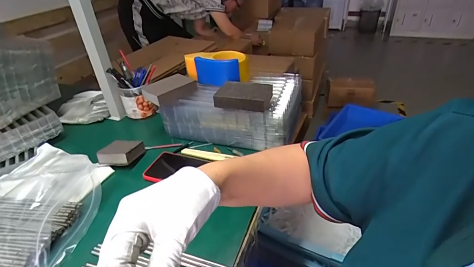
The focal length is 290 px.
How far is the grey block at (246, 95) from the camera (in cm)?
55.8
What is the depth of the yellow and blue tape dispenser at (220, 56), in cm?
66.2
